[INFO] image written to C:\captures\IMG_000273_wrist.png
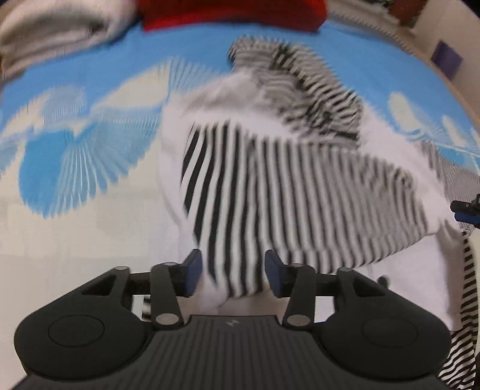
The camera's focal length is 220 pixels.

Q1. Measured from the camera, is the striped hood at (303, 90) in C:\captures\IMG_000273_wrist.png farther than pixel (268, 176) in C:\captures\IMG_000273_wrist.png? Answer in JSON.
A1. {"estimate": true}

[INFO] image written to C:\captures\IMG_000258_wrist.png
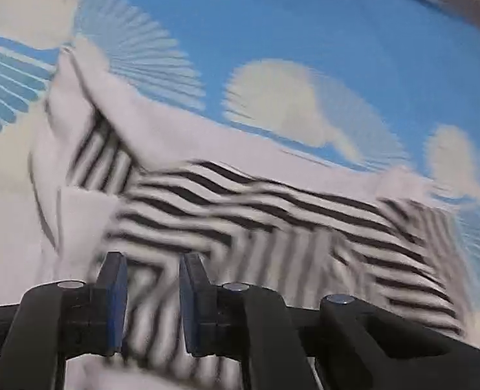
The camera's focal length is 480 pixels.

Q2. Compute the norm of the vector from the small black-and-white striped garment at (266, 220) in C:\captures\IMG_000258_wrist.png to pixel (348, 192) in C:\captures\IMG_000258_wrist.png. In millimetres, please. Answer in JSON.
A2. {"estimate_mm": 159}

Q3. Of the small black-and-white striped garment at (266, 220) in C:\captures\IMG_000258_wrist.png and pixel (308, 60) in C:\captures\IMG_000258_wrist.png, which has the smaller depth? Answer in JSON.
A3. {"estimate": "small black-and-white striped garment at (266, 220) in C:\\captures\\IMG_000258_wrist.png"}

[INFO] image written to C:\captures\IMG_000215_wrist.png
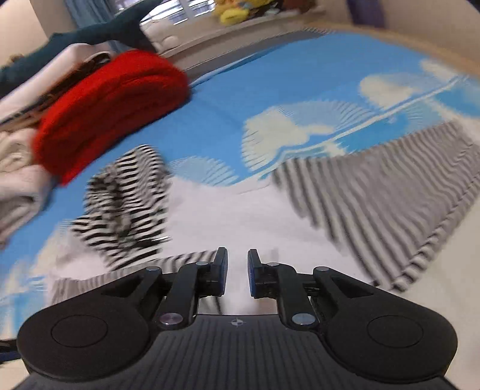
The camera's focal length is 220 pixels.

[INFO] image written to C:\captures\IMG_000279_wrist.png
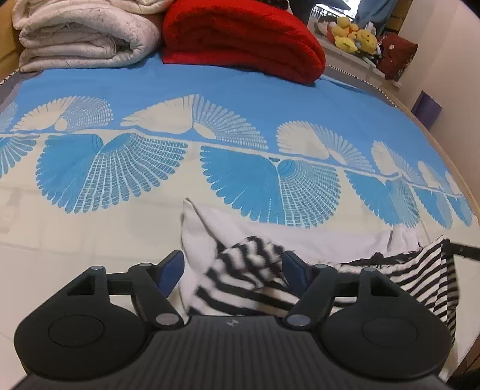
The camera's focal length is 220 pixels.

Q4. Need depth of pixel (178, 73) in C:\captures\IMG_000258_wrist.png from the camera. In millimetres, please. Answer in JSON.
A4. {"estimate_mm": 476}

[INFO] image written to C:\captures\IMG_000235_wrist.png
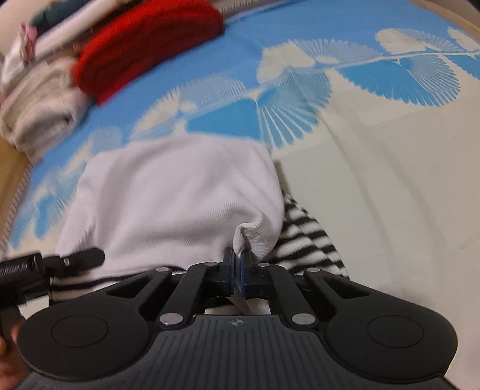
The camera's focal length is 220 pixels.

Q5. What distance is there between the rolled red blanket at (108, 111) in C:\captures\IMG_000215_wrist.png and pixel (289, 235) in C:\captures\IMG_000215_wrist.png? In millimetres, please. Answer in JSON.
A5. {"estimate_mm": 615}

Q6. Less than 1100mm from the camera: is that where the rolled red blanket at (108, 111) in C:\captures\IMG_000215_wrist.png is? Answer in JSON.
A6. {"estimate": true}

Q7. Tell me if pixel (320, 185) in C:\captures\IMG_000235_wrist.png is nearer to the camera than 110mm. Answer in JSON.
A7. {"estimate": false}

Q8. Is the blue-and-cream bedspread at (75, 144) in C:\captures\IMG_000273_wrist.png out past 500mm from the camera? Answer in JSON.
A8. {"estimate": false}

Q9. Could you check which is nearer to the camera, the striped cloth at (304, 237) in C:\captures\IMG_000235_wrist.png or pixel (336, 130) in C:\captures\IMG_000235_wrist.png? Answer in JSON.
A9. {"estimate": "striped cloth at (304, 237) in C:\\captures\\IMG_000235_wrist.png"}

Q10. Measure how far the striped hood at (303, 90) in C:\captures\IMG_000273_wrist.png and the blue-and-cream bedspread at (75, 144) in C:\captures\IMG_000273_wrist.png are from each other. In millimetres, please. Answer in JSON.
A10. {"estimate_mm": 361}

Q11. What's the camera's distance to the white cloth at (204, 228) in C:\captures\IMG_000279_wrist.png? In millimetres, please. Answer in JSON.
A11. {"estimate_mm": 269}

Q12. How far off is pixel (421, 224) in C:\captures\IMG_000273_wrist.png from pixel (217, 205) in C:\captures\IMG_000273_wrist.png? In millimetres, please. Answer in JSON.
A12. {"estimate_mm": 309}

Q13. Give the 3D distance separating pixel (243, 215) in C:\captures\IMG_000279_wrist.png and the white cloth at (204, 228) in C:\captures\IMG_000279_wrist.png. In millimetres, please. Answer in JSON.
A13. {"estimate_mm": 61}

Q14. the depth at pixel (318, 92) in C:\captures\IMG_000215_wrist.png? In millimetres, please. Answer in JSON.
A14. {"estimate_mm": 440}

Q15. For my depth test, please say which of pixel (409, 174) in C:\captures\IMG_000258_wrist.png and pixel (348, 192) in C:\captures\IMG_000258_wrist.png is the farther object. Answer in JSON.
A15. {"estimate": "pixel (409, 174) in C:\\captures\\IMG_000258_wrist.png"}

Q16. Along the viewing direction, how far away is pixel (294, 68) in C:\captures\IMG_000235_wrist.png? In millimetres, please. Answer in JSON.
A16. {"estimate_mm": 349}

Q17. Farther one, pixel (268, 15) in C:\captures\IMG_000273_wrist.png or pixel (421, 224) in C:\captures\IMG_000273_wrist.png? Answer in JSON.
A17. {"estimate": "pixel (268, 15) in C:\\captures\\IMG_000273_wrist.png"}

